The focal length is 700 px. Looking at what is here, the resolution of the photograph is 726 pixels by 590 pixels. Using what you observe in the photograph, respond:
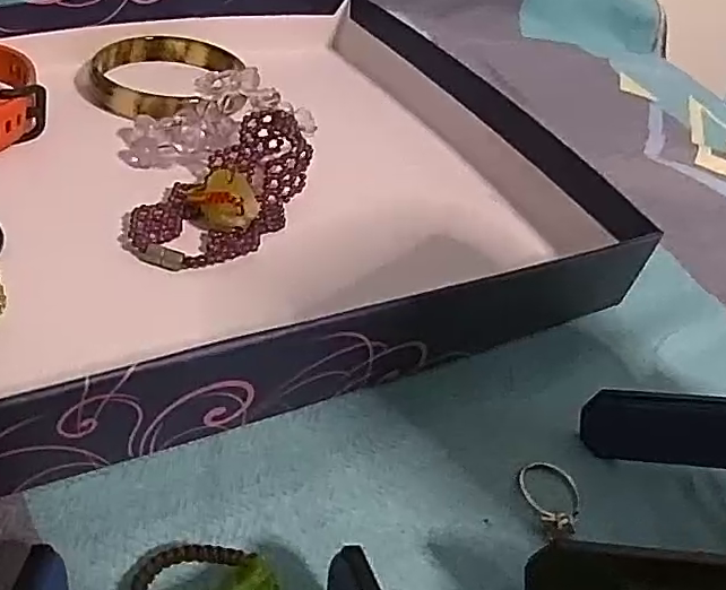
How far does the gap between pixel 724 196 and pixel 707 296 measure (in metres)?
0.115

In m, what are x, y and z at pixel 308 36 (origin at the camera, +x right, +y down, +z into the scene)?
(-0.020, -0.120, 0.307)

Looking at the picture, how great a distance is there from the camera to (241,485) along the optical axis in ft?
0.452

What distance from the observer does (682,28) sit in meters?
0.664

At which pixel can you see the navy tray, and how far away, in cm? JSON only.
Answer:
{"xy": [304, 385], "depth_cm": 14.9}

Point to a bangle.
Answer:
(164, 75)

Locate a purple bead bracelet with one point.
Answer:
(232, 198)

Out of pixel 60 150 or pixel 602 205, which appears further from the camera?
pixel 602 205

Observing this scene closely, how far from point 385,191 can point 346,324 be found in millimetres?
103

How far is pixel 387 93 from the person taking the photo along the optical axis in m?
0.297

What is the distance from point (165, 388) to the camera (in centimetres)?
12.1

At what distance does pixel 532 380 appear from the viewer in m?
0.188

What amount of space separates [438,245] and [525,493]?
8.8cm

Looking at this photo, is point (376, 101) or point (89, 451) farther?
point (376, 101)

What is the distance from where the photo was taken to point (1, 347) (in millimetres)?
143

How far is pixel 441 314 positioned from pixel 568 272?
48 millimetres

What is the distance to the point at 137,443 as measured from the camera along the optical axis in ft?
0.423

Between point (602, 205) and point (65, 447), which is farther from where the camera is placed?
point (602, 205)

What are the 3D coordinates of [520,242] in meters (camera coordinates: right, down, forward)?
(0.055, -0.019, 0.237)

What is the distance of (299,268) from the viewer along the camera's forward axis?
0.192 m
